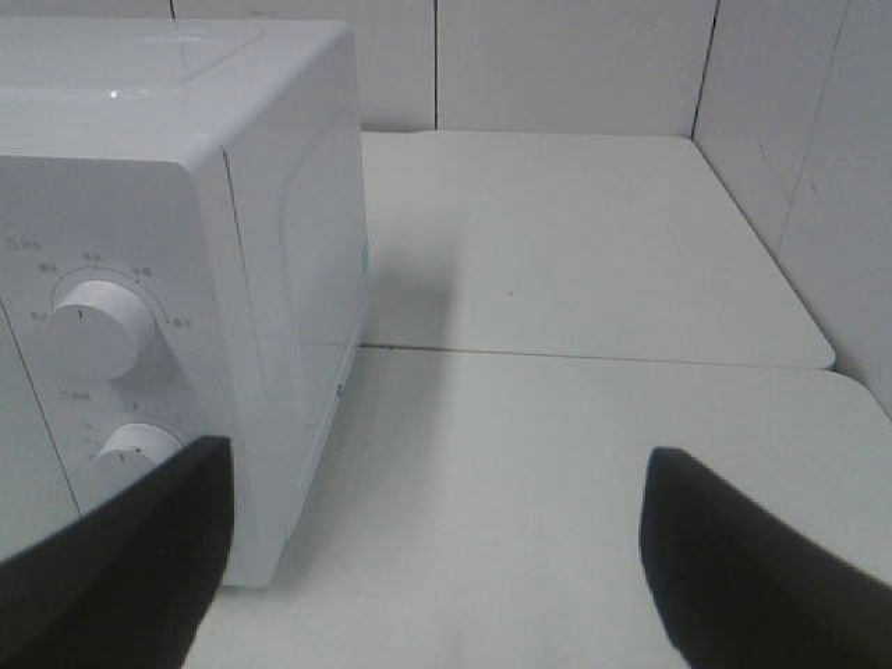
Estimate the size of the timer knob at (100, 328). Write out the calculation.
Physical span: about 4.0 cm
Edges: (68, 368), (131, 292)
Apparent span = sqrt((131 - 68)^2 + (368 - 292)^2) = 99 px
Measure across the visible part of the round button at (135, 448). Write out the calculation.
Physical span: about 3.6 cm
Edges: (94, 477), (161, 430)
Apparent span = sqrt((161 - 94)^2 + (477 - 430)^2) = 82 px
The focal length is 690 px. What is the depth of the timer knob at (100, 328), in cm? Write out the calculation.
Distance from the camera = focal length * physical span / apparent span = 690 * 4.0 / 99 = 27.9 cm
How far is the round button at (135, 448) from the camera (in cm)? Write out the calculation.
Distance from the camera = focal length * physical span / apparent span = 690 * 3.6 / 82 = 30.3 cm
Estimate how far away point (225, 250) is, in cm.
28.6
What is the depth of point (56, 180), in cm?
25.9
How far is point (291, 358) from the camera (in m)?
0.384
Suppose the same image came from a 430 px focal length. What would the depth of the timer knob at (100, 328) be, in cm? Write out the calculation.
Distance from the camera = focal length * physical span / apparent span = 430 * 4.0 / 99 = 17.4 cm
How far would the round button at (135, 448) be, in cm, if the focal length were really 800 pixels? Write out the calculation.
Distance from the camera = focal length * physical span / apparent span = 800 * 3.6 / 82 = 35.1 cm
